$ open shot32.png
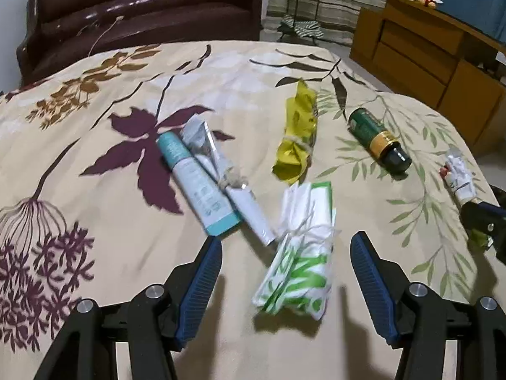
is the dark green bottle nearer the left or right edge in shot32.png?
right
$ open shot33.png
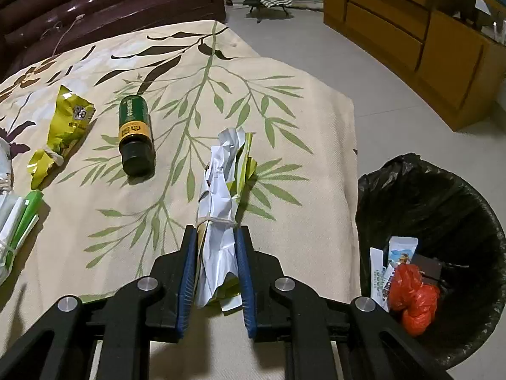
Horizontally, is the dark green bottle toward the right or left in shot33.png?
left
